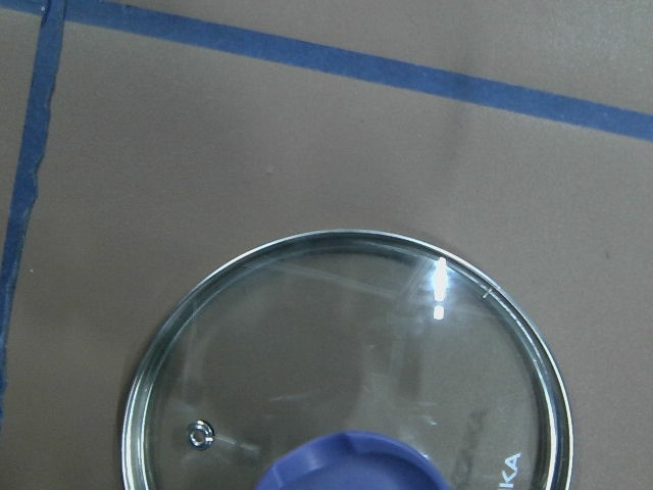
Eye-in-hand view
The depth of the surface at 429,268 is 189 millimeters.
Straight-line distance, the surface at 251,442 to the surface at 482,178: 141 millimeters.
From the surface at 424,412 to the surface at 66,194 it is 168 millimeters.
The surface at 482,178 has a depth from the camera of 187 millimeters.
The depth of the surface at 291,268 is 189 millimeters.
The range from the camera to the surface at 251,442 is 193 millimeters.
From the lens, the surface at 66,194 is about 187 millimeters away.
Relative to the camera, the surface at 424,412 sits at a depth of 193 millimeters.
